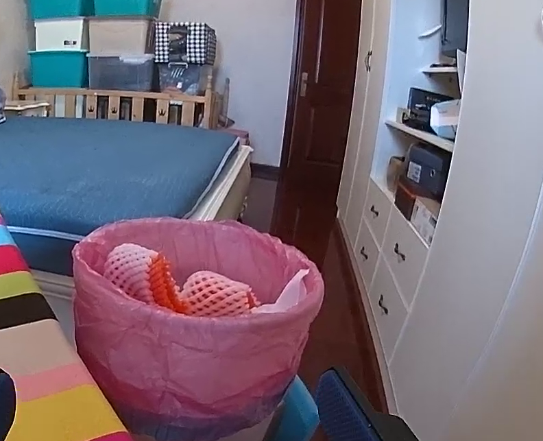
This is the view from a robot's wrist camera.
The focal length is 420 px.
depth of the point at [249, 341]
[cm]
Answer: About 30 cm from the camera.
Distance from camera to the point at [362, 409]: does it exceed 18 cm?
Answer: no
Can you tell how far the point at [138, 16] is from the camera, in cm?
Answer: 300 cm, roughly.
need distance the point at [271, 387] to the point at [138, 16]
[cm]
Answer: My estimate is 335 cm.
